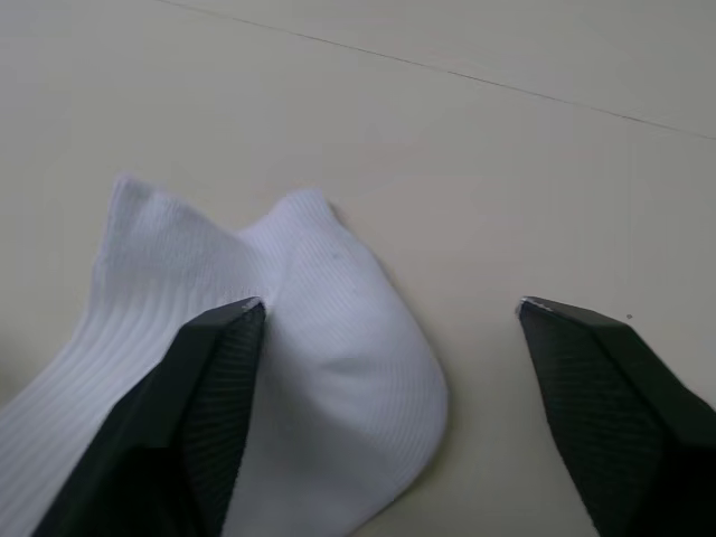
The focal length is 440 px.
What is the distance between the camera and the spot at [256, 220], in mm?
~136 mm
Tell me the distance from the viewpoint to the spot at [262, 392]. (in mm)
~100 mm
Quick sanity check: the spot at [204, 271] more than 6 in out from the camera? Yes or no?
no
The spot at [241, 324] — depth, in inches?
~3.3 in
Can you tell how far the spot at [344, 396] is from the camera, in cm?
~9.8 cm
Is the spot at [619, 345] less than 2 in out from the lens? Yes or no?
no
